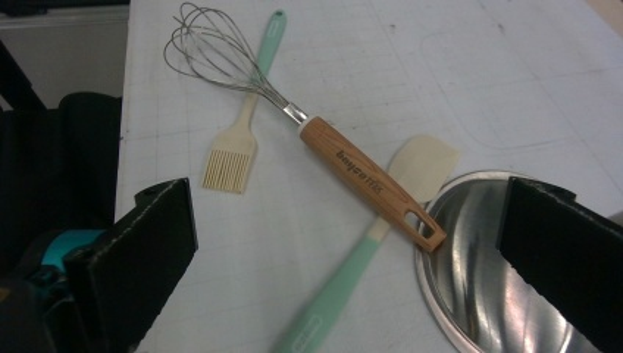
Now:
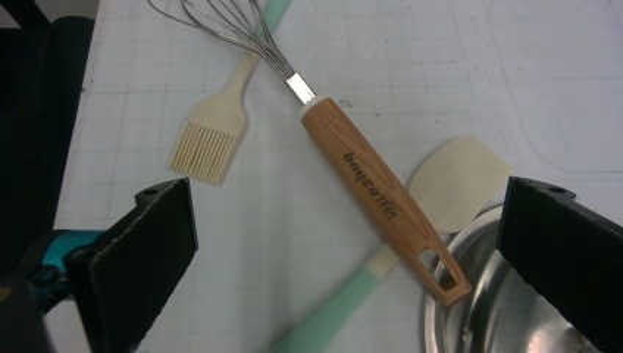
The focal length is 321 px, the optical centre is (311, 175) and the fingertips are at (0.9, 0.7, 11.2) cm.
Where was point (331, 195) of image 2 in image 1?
[330, 189]
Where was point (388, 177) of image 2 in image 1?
[371, 164]
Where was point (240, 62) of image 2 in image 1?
[243, 103]
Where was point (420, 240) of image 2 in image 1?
[403, 204]
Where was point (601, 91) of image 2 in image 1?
[511, 92]
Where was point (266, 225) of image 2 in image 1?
[283, 218]
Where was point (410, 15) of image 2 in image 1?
[365, 56]
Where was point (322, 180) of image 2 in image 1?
[321, 179]
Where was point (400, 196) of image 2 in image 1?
[382, 176]
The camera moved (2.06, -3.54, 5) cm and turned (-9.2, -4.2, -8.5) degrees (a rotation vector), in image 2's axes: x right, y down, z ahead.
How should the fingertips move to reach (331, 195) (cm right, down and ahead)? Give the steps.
Same point in image 1: (330, 189)
Lens distortion: small
Without the rotation = (330, 189) rotated by (9.2, 4.2, 8.5) degrees = (355, 142)
Disparity in y = 142 − 195 = -53 px
Pixels from centre = 142 − 175 = -33 px
Depth = (focal length × move down − pixels from centre × move ahead) / disparity = (321 × (-3.54) − (-33) × 5) / (-53) = (-1136.34 − (-165)) / (-53) = -971.34 / (-53) = 18.3 cm
Right of the camera = (x − centre x) × depth / focal length = (331 − 311) × 18.3 / 321 = 1.1 cm
Down from the camera = (y − centre y) × depth / focal length = (195 − 175) × 18.3 / 321 = 1.1 cm
From the fingertips = (right, down, depth) − fingertips = (1.1, 1.1, 18.3) − (0.9, 0.7, 11.2) = (0.2, 0.4, 7.1) cm
Between the fingers? no
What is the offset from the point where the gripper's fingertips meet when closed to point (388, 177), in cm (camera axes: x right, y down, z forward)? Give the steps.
Same point in image 1: (371, 164)
Lens distortion: small
Without the rotation = (371, 164) rotated by (9.2, 4.2, 8.5) degrees = (402, 122)
Disparity in y = 122 − 177 = -55 px
Pixels from centre = 122 − 175 = -53 px
Depth = (focal length × move down − pixels from centre × move ahead) / disparity = (321 × (-3.54) − (-53) × 5) / (-55) = (-1136.34 − (-265)) / (-55) = -871.34 / (-55) = 15.8 cm
Right of the camera = (x − centre x) × depth / focal length = (388 − 311) × 15.8 / 321 = 3.8 cm
Down from the camera = (y − centre y) × depth / focal length = (177 − 175) × 15.8 / 321 = 0.1 cm
From the fingertips = (right, down, depth) − fingertips = (3.8, 0.1, 15.8) − (0.9, 0.7, 11.2) = (2.9, -0.6, 4.6) cm
Between the fingers? no
